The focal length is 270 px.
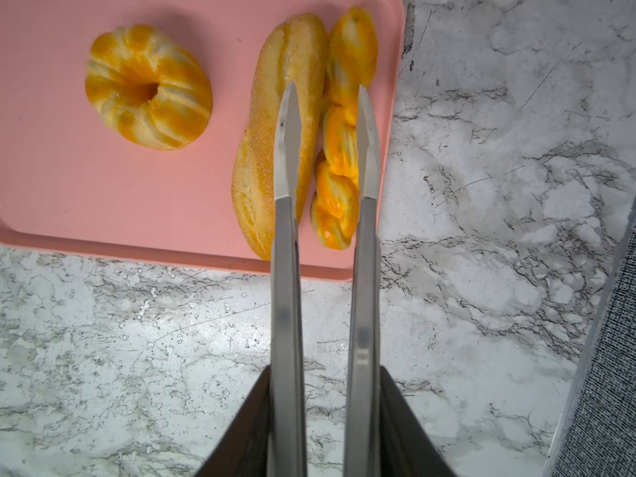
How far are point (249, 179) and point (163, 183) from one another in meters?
0.106

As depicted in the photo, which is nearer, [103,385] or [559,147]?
[559,147]

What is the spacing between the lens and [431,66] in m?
0.256

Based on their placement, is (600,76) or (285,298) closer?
(285,298)

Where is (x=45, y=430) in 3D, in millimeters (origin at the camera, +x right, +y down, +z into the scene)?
(-297, 196, 308)

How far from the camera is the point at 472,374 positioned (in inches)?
12.18

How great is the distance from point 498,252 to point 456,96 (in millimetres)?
162

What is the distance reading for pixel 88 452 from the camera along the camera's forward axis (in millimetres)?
313

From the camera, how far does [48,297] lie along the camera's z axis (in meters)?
0.285

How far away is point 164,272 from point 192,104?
159 mm

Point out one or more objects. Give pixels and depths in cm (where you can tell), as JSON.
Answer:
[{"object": "ring bun", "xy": [146, 86]}, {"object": "pink tray", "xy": [39, 186], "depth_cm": 26.5}, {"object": "long loaf", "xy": [254, 186], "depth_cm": 22.1}, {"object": "twisted roll", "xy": [338, 165], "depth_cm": 24.0}]

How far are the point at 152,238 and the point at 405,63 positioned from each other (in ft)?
0.987

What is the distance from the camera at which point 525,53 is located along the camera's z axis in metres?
0.256

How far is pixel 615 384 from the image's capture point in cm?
33.0

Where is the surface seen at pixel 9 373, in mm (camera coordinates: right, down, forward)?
(-325, 134, 297)

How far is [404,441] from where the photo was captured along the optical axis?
0.209 ft

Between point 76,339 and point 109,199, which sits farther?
point 76,339

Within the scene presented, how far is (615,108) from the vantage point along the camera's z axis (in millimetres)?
266
